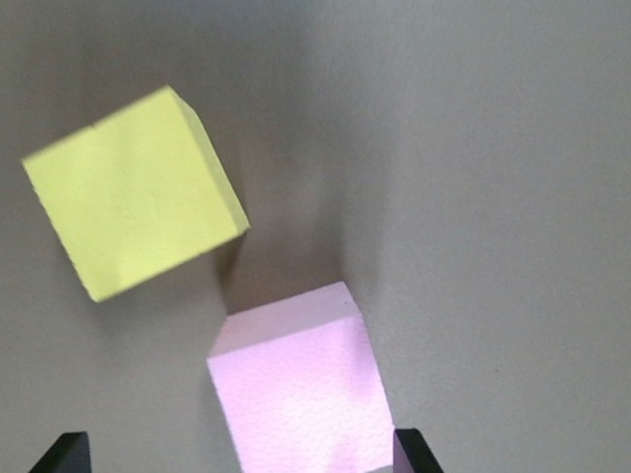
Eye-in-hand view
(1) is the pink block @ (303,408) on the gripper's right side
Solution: yes
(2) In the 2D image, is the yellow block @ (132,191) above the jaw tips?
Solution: yes
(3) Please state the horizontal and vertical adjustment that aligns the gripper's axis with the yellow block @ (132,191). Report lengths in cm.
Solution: 4.1 cm left, 7.7 cm up
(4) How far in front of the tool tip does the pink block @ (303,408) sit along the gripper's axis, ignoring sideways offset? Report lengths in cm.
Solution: approximately 2.5 cm
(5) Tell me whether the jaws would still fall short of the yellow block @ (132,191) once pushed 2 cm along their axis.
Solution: yes
